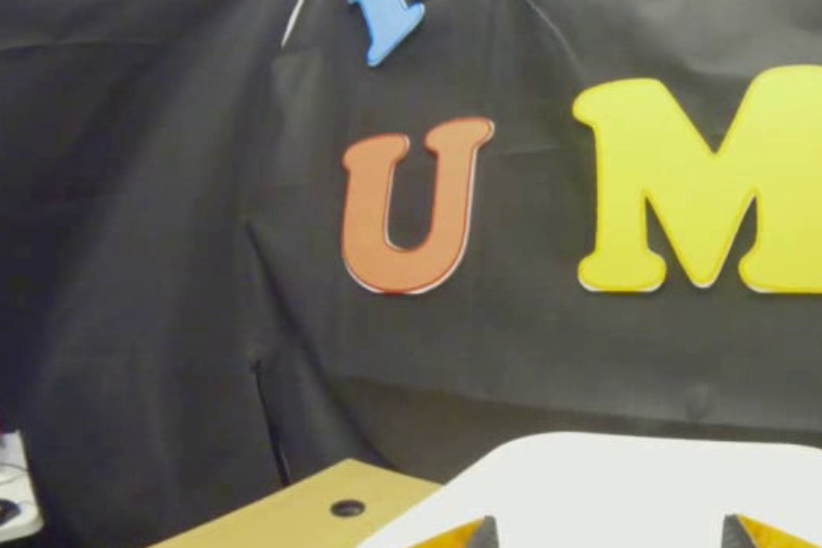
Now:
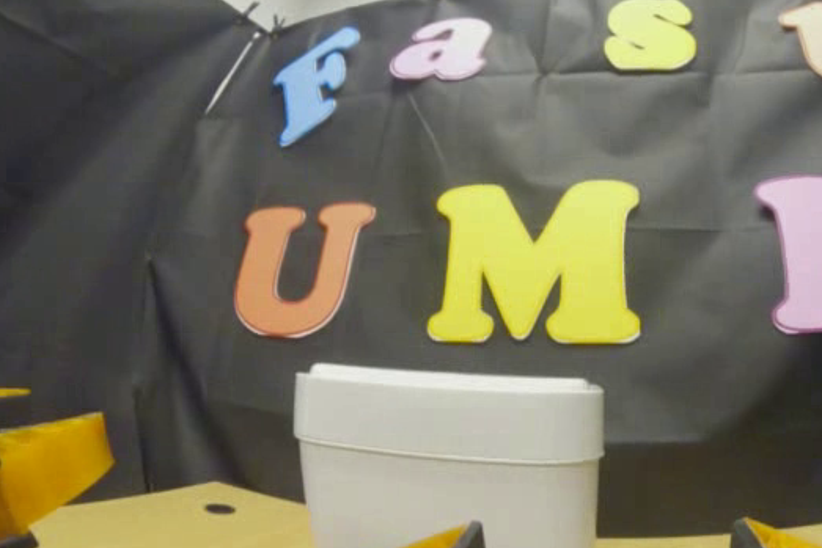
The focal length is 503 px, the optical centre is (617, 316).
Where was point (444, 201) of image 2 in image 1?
[581, 104]
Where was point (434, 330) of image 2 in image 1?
[588, 277]
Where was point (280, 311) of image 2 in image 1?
[395, 262]
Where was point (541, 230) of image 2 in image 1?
[722, 134]
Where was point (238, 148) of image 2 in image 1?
[321, 80]
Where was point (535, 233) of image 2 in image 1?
[713, 139]
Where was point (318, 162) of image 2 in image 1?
[415, 77]
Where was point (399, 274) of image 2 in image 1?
[535, 203]
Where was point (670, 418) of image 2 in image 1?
out of view
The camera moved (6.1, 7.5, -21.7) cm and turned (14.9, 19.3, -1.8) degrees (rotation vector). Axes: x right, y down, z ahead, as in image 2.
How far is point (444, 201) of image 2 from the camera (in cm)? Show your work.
In image 1: (581, 104)
Lens distortion: too large to triangulate
Estimated depth ≈ 84.0 cm
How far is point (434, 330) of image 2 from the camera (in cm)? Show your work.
In image 1: (588, 277)
Lens distortion: too large to triangulate
Estimated depth ≈ 80.5 cm
